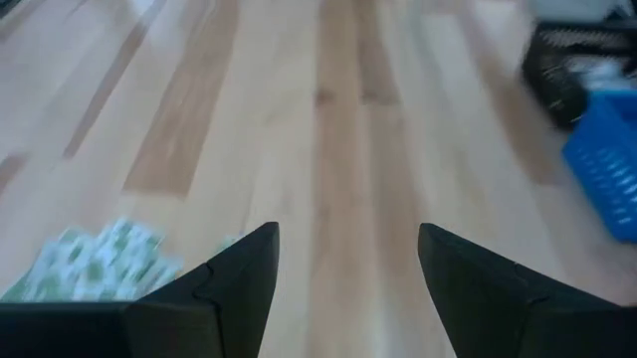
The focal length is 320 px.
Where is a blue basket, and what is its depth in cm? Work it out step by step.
Pixel: (600, 148)
Edge pixels: (599, 92), (599, 214)
Size in pixels = 214 - 92 = 122 px
Physical size ~ 9.3 cm
Distance from the camera = focal length * physical size / size in pixels = 320 * 9.3 / 122 = 24.4 cm
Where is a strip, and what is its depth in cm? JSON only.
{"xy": [135, 38], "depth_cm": 33.3}
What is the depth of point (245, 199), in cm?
23.1
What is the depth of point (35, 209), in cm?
21.1
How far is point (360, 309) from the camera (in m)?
0.193
